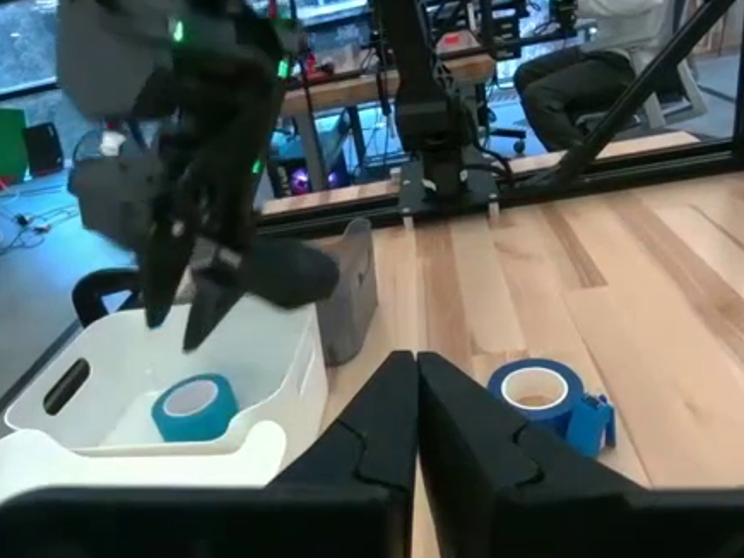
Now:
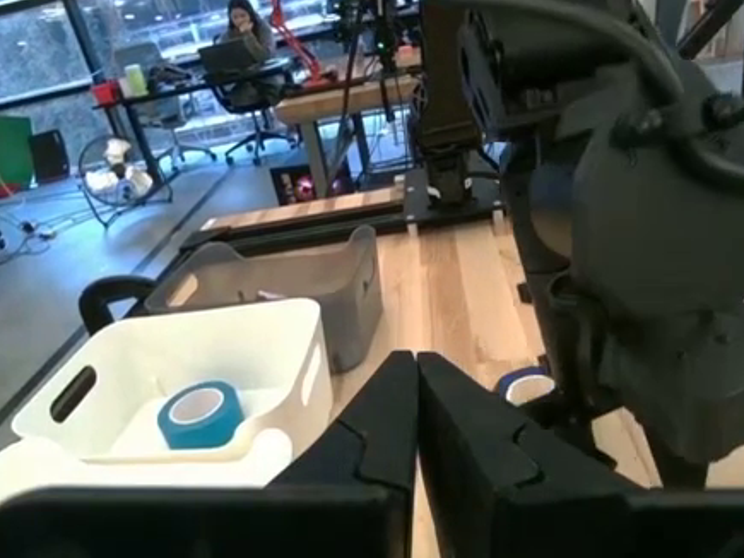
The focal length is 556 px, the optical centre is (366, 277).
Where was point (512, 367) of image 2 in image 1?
[507, 359]
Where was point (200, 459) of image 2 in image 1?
[195, 451]
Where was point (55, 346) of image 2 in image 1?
[50, 339]
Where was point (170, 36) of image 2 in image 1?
hidden
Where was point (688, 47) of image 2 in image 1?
[683, 40]
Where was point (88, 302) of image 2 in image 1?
[81, 295]
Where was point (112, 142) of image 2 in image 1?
[106, 135]
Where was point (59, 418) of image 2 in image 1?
[52, 411]
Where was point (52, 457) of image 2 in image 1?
[45, 450]
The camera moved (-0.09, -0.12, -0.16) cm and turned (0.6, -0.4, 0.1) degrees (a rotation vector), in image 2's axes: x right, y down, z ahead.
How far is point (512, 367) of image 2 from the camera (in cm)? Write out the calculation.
In image 1: (507, 359)
Lens distortion: small
With the camera's turn undone = (507, 359) rotated by (-0.6, 0.4, -0.1) degrees = (512, 365)
Parallax in y = 365 - 367 = -2 px, too small to triangulate
Depth by eye ~ 43.8 cm
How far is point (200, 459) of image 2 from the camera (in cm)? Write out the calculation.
In image 1: (195, 451)
Lens distortion: small
With the camera's turn undone = (195, 451) rotated by (-0.6, 0.4, -0.1) degrees = (199, 457)
Parallax in y = 457 - 459 = -2 px, too small to triangulate
Depth by eye ~ 33.2 cm
